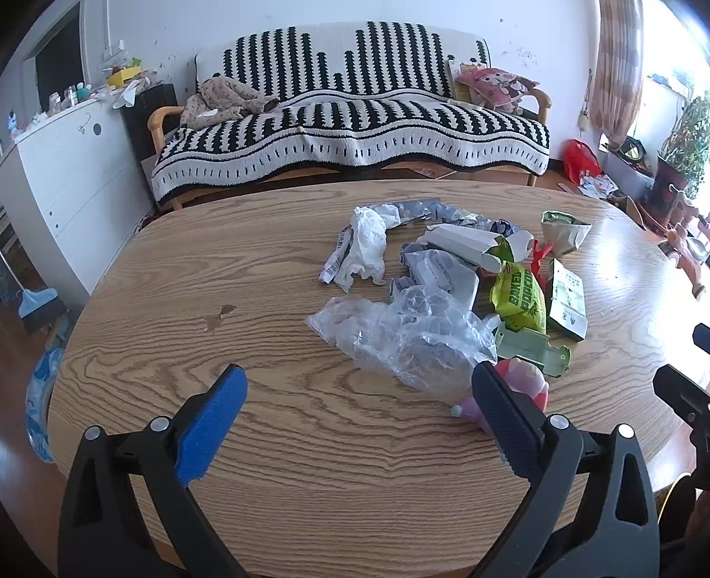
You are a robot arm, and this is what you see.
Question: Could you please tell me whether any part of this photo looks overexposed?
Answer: Yes, the window area at the right edge is very bright and washed out.

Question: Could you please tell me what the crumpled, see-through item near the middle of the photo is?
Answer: A clear plastic bag or wrapper.

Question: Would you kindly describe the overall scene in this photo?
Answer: A wooden table in a home living area holds a pile of crumpled plastic, wrappers and small packages, with dark gripper fingers reaching in from the bottom. Behind it is a wooden-armed sofa draped in a black-and-white patterned cover. A white cabinet stands on the left, and a curtain and a leafy plant are by a bright window on the right.

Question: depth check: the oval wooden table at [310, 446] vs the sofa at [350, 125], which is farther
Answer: The farther one is the sofa.

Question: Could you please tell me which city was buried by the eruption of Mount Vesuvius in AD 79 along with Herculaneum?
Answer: Pompeii was buried along with Herculaneum.

